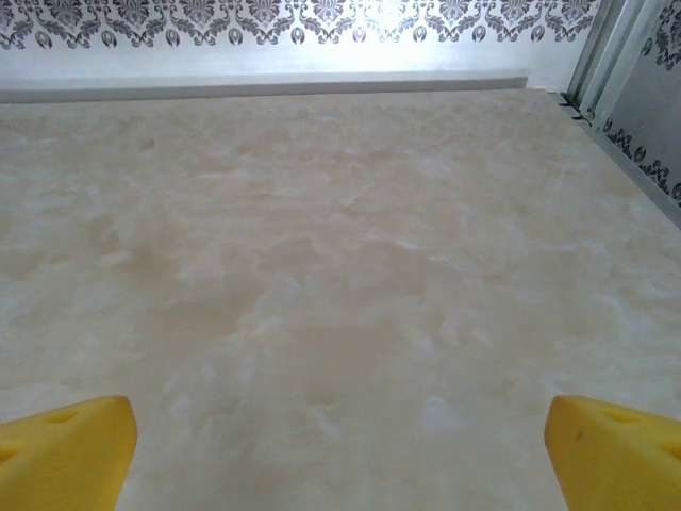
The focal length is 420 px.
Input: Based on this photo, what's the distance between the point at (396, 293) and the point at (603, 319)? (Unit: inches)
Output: 4.4 inches.
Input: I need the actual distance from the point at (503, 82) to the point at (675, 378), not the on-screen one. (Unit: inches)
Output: 14.0 inches.
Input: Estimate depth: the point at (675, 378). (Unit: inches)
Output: 7.8 inches.
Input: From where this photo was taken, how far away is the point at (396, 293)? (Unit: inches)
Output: 9.2 inches.
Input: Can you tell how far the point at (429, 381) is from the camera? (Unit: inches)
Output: 7.7 inches.
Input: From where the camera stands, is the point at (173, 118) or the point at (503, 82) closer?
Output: The point at (173, 118).
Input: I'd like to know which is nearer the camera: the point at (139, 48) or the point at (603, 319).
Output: The point at (603, 319).
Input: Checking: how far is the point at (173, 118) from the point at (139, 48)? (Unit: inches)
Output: 3.6 inches.
